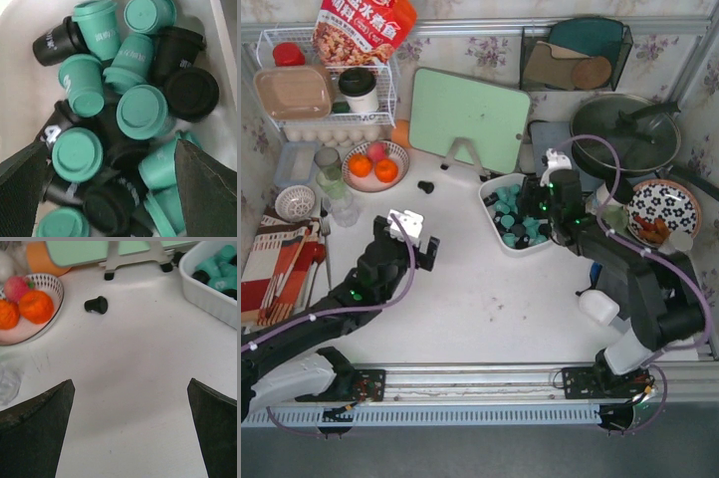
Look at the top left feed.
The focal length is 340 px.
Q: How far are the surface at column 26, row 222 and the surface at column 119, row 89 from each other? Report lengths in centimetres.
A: 14.6 centimetres
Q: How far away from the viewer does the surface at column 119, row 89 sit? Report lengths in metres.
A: 0.249 metres
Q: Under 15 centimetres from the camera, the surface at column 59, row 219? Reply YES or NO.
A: NO
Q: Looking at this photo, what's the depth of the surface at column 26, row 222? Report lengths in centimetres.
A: 11.9 centimetres
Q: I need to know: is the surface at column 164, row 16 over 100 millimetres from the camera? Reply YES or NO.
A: YES
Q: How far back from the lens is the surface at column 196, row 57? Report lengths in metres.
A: 0.240 metres
